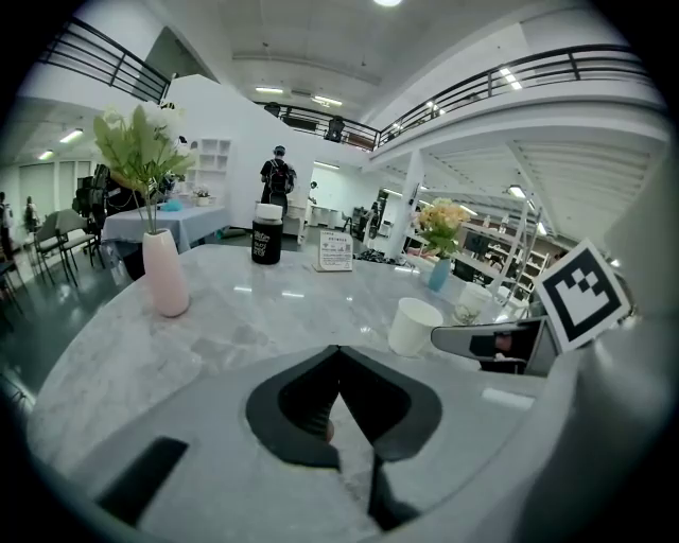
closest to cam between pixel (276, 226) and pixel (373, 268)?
Pixel (276, 226)
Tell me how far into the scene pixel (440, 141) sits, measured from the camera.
Around 1.923 meters
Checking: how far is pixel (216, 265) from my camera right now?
Around 0.348 meters
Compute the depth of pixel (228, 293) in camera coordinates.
Around 0.269 meters
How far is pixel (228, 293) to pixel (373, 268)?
Around 0.464 meters
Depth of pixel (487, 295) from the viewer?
Around 0.290 meters
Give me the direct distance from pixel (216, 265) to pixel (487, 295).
Around 0.660 meters
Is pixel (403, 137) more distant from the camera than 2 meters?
Yes
